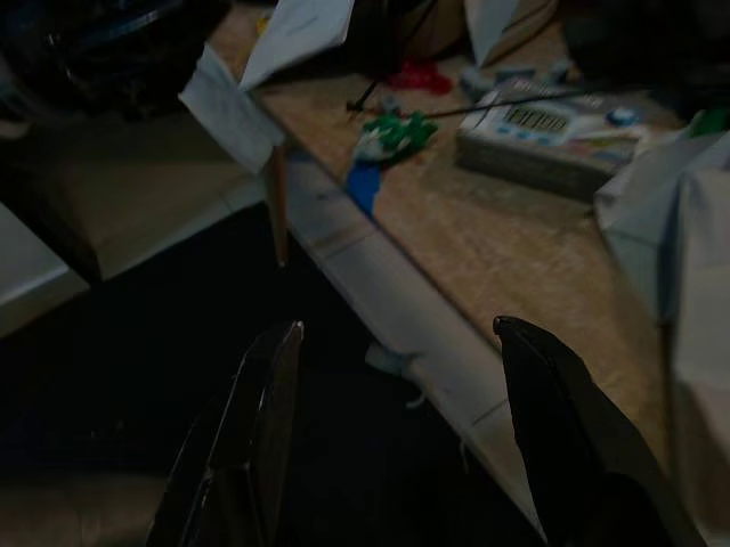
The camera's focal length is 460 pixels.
Straight-line distance, the wrapper at <387, 137> to point <552, 269>: 11.0 centimetres.
Straight-line distance, point <268, 96> to point <710, 442>: 32.1 centimetres.
Straight-line distance, point <199, 515> to point <436, 197>: 19.5 centimetres.
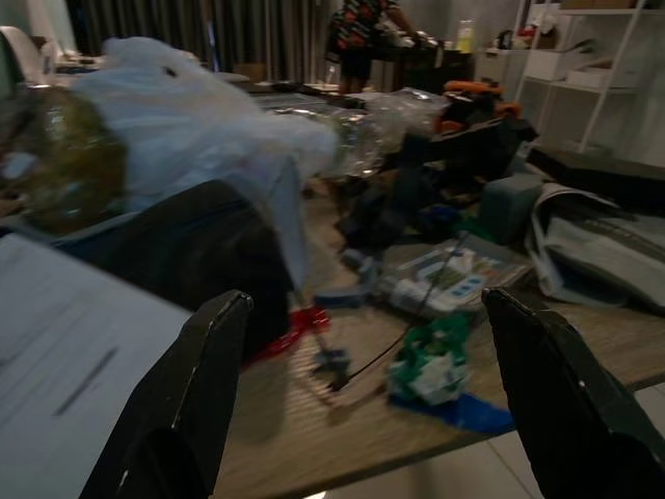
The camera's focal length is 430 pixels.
Straight-line distance, point <187, 201> to the wrapper at <435, 365>: 17.0 centimetres.
Straight-line distance, point <291, 423> to point <595, 416>: 15.9 centimetres.
Straight-line distance, point <46, 254> to point <46, 186>: 7.7 centimetres.
